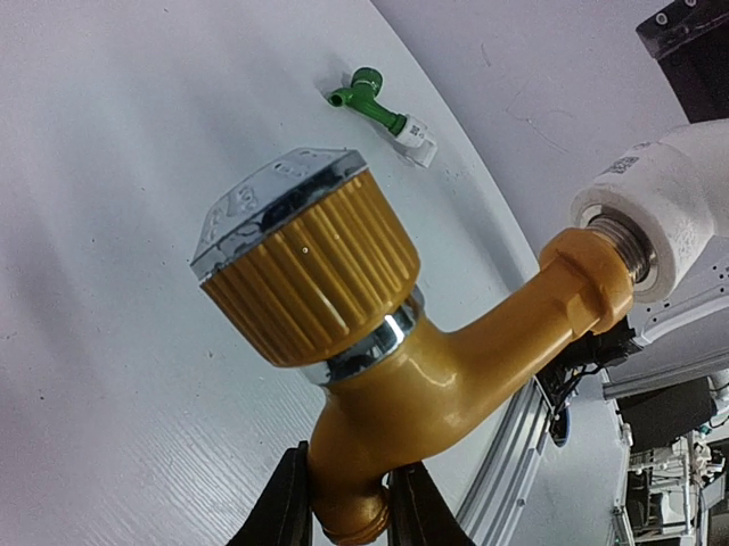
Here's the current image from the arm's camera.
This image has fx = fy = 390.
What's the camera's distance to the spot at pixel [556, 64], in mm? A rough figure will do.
545 mm
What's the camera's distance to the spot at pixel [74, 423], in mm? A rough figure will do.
169 mm
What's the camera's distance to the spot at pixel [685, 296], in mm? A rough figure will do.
397 mm
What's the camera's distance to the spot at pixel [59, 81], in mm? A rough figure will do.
218 mm
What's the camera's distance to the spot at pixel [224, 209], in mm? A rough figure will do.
63 mm
